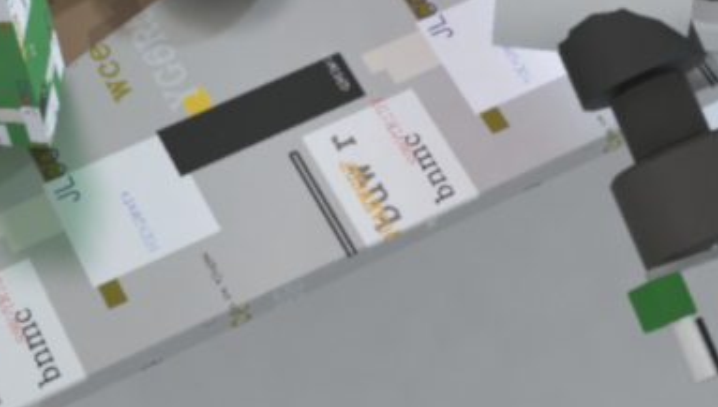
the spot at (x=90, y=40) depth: 1.5 metres
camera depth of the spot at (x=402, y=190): 1.5 metres
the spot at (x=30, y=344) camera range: 1.4 metres
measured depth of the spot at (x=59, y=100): 1.5 metres
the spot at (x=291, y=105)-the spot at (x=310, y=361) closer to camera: the spot at (x=291, y=105)
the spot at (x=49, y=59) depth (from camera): 1.5 metres
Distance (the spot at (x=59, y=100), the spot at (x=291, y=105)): 0.2 metres
